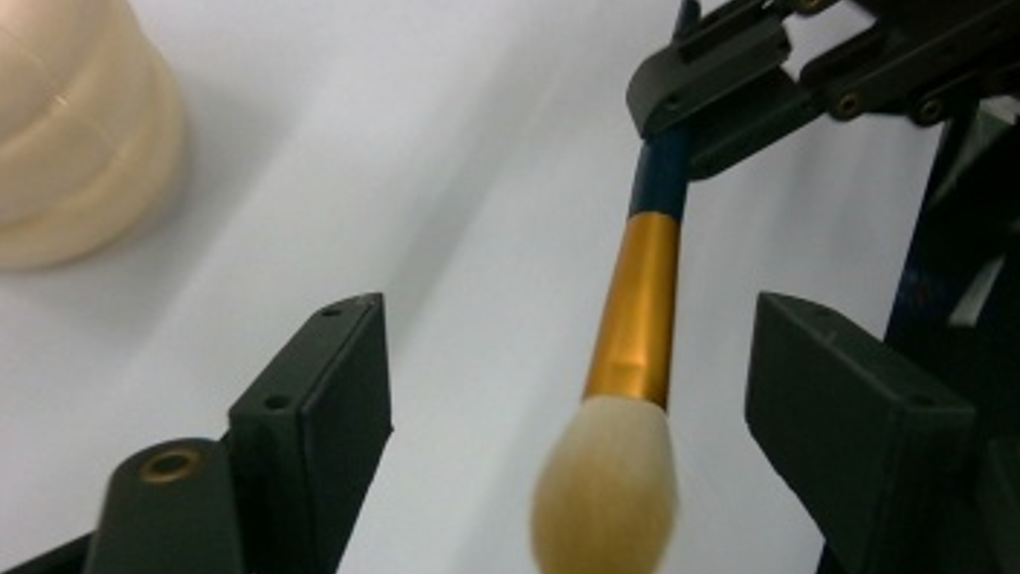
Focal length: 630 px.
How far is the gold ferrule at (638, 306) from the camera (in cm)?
13.7
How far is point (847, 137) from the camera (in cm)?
28.7
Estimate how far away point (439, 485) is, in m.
0.220
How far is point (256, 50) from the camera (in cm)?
26.4
